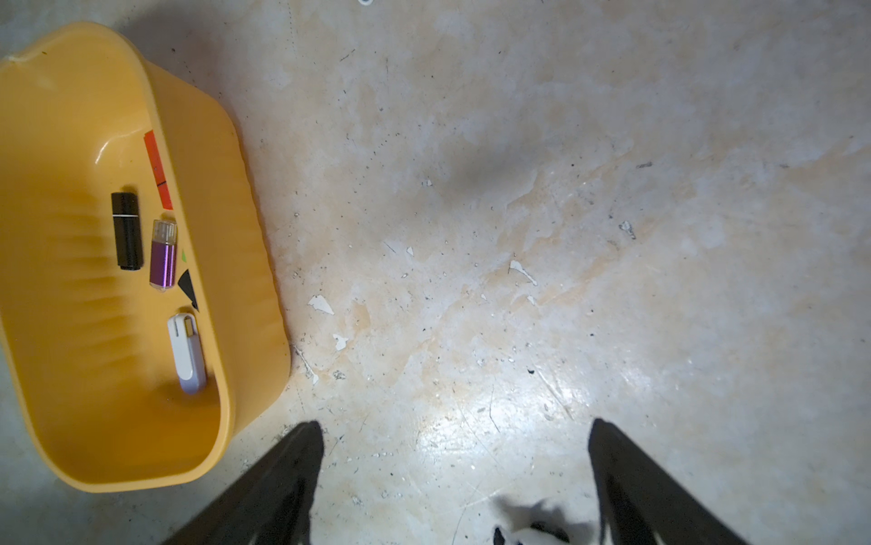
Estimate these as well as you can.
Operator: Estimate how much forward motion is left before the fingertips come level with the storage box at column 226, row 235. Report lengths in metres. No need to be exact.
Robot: about 0.11 m
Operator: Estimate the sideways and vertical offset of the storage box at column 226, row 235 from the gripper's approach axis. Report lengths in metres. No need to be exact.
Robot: 0.13 m to the left and 0.02 m up
